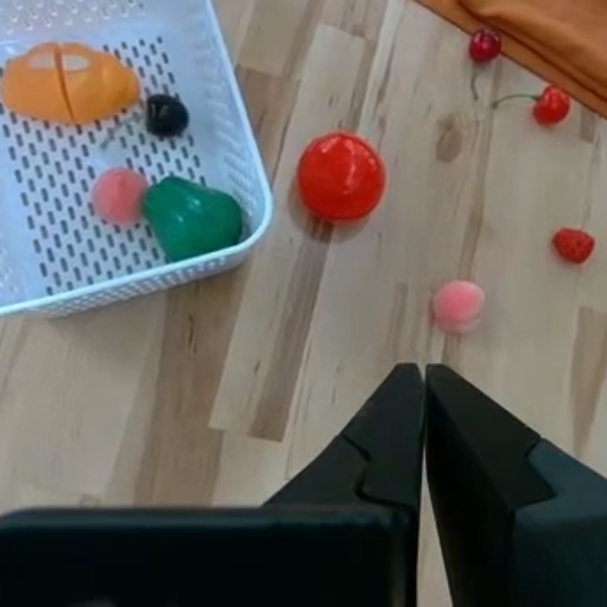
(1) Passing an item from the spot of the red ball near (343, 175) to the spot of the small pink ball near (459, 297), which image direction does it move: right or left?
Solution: right
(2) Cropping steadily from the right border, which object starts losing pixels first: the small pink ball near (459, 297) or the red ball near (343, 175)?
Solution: the small pink ball
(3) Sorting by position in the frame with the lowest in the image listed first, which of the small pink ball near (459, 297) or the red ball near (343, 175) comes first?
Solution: the small pink ball
